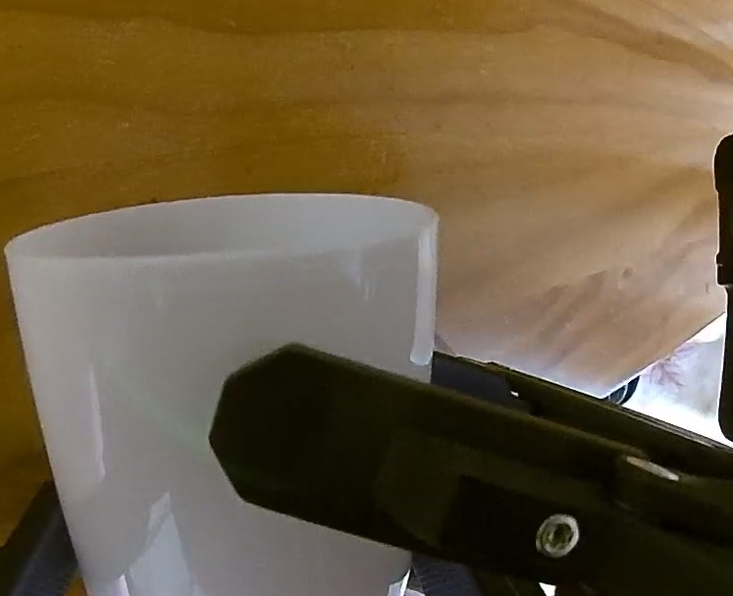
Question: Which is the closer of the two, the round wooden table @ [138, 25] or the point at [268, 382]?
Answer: point at [268, 382]

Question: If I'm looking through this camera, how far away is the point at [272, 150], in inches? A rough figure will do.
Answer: 5

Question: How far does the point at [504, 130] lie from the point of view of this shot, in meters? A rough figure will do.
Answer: 0.19

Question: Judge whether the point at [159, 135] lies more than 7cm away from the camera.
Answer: Yes.

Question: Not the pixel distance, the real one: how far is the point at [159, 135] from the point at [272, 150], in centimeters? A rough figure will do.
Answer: 3

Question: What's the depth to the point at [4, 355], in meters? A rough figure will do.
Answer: 0.10

